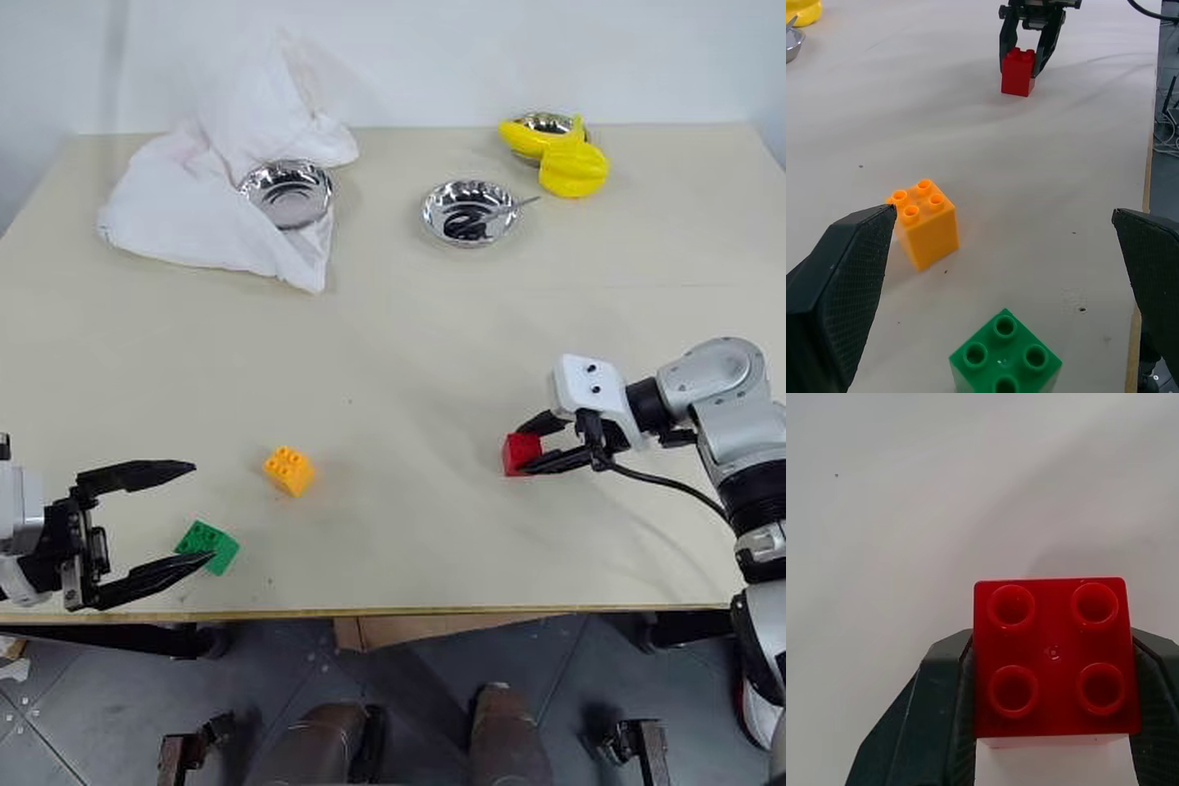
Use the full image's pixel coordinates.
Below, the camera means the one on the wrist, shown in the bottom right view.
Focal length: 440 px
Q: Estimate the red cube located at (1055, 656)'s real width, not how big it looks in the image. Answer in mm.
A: 30 mm.
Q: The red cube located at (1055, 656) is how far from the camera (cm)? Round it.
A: 8 cm.
